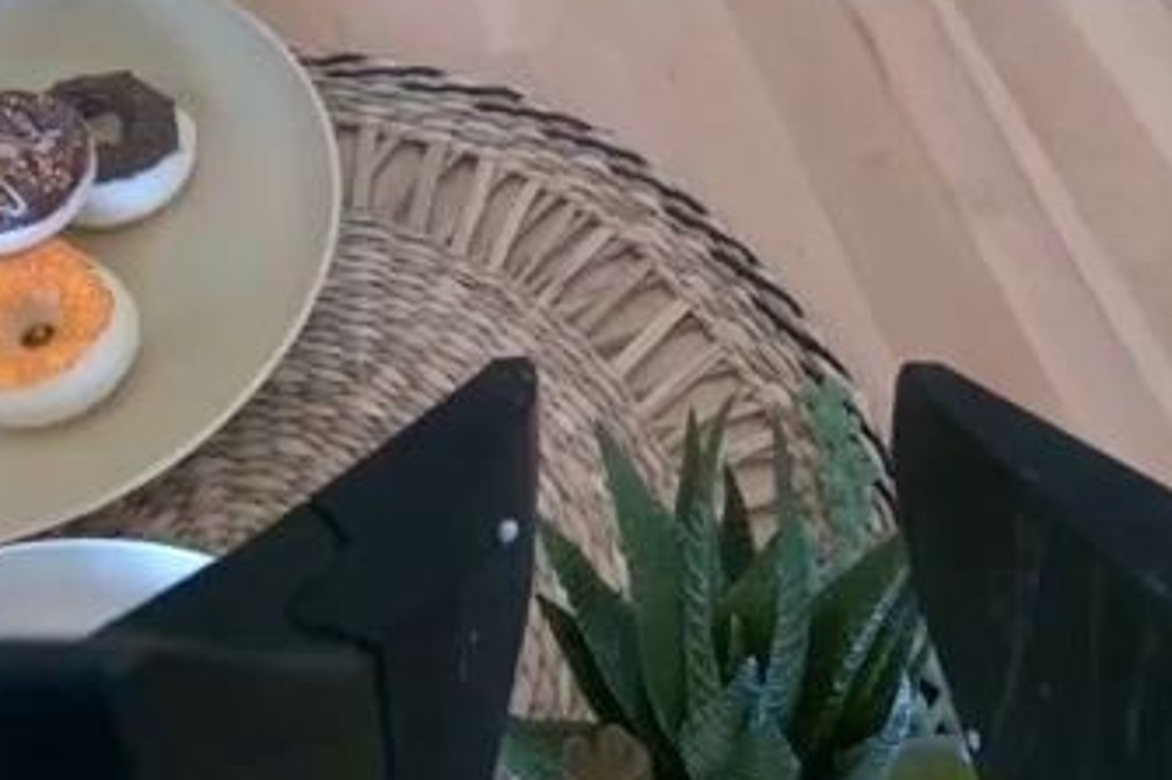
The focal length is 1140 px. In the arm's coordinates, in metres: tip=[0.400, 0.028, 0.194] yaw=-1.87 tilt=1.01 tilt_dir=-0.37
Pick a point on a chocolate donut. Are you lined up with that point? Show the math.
Chocolate donut: pixel (1, 166)
Spot straight below the gripper: (610, 719)
Offset right in the picture ≈ -0.158 m
Offset up in the picture ≈ 0.147 m
Picture right, in the arm's axes = (cos(yaw), sin(yaw)) = (cos(-1.87), sin(-1.87)) = (-0.295, -0.956)
Picture up, in the arm's axes = (-sin(yaw), cos(yaw)) = (0.956, -0.295)
Move = offset right × picture right + offset up × picture up = -0.158 × (-0.295, -0.956) + 0.147 × (0.956, -0.295) = (0.187, 0.108) m
Goal = tip + move = (0.400, 0.028) + (0.187, 0.108) = (0.587, 0.136) m
Distance to move = √(0.187² + 0.108²) = 0.216 m
Lined up (within 0.02 m)? 0.216 ≥ 0.02, so no
